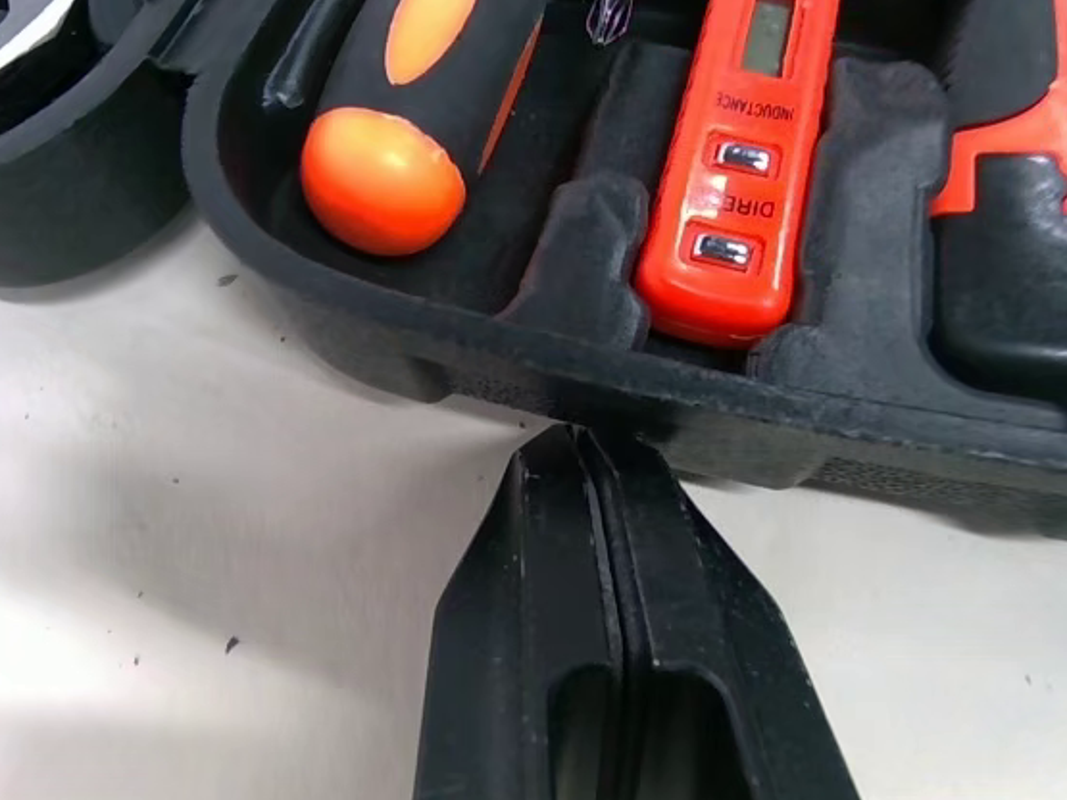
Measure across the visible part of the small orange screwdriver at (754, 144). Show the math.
Physical span ≈ 1.8 cm
Endpoints: (674, 131), (814, 155)
Apparent span = √((814 − 674)² + (155 − 131)²) = 142 px
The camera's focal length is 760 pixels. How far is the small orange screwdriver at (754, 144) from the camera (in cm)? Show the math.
Depth = focal length × physical span ÷ apparent span = 760 × 1.8 ÷ 142 = 9.6 cm
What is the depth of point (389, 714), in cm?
9.1
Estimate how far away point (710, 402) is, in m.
0.07
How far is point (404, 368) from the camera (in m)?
0.09
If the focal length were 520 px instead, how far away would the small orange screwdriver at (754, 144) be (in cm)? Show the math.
Depth = focal length × physical span ÷ apparent span = 520 × 1.8 ÷ 142 = 6.6 cm
